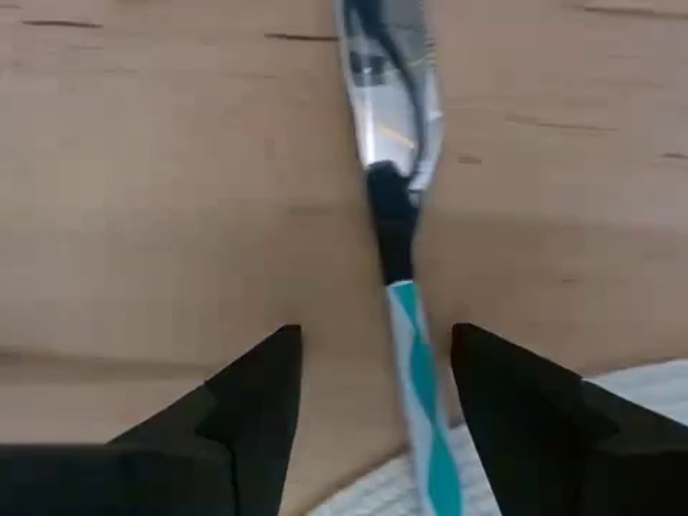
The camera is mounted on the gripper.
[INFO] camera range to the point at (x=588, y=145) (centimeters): 10
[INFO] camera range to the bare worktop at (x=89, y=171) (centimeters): 10
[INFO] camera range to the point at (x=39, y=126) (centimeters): 9
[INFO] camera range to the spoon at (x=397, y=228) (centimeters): 10
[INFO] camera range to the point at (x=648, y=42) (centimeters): 9
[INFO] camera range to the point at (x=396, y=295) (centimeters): 10
